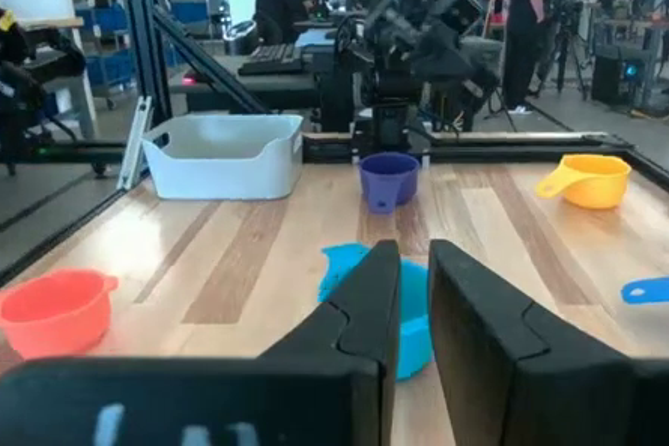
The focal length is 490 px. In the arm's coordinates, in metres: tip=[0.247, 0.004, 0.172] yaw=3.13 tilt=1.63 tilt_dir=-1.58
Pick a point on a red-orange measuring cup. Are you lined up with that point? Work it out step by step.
Red-orange measuring cup: at (20, 308)
Where the gripper would land if lowered vertically: below the picture
Offset right in the picture: about -0.275 m
Offset up in the picture: about 0.214 m
Picture right, in the arm's axes = (cos(yaw), sin(yaw)) = (cos(3.13), sin(3.13)) = (-1.000, 0.012)
Picture up, in the arm's axes = (-sin(yaw), cos(yaw)) = (-0.012, -1.000)
Move = offset right * picture right + offset up * picture up = -0.275 * (-1.000, 0.012) + 0.214 * (-0.012, -1.000) = (0.272, -0.217) m
Goal = tip + move = (0.247, 0.004) + (0.272, -0.217) = (0.519, -0.213) m
Distance to move = sqrt(0.272^2 + (-0.217)^2) = 0.348 m
Lined up (within 0.02 m)? 0.348 >= 0.02, so no
